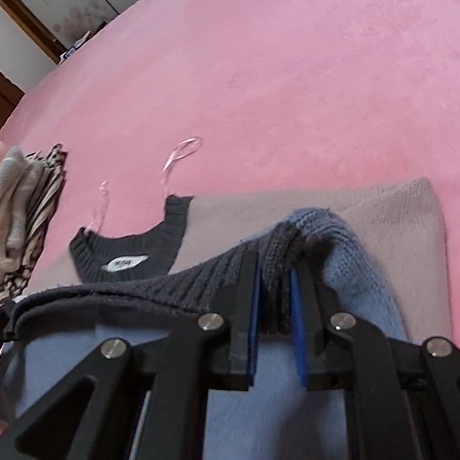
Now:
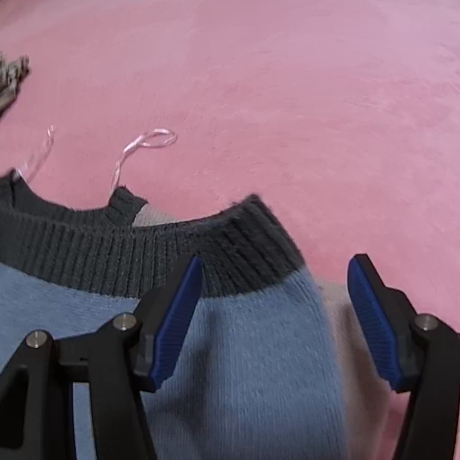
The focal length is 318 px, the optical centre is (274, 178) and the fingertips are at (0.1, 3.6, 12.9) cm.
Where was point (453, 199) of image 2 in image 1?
[446, 78]
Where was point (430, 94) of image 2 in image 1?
[398, 2]
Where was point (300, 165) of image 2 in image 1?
[305, 110]
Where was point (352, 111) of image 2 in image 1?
[335, 49]
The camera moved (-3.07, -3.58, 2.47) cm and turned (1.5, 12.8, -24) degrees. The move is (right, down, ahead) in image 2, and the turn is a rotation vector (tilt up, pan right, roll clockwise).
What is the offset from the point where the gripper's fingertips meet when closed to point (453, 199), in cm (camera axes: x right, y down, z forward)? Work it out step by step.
In image 1: (446, 78)
Lens distortion: too large to triangulate
Estimated depth ≈ 20.5 cm
Right of the camera ≈ 13.0 cm
Down from the camera ≈ 1.5 cm
From the fingertips = (right, down, depth) − fingertips = (13.0, 1.5, 20.5) − (0.1, 3.6, 12.9) = (12.9, -2.1, 7.6) cm
Between the fingers? no
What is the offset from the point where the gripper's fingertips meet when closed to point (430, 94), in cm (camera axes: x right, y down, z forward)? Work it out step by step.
In image 1: (398, 2)
Lens distortion: too large to triangulate
Estimated depth ≈ 28.3 cm
Right of the camera ≈ 15.6 cm
Down from the camera ≈ -8.4 cm
From the fingertips = (right, down, depth) − fingertips = (15.6, -8.4, 28.3) − (0.1, 3.6, 12.9) = (15.5, -12.0, 15.4) cm
Between the fingers? no
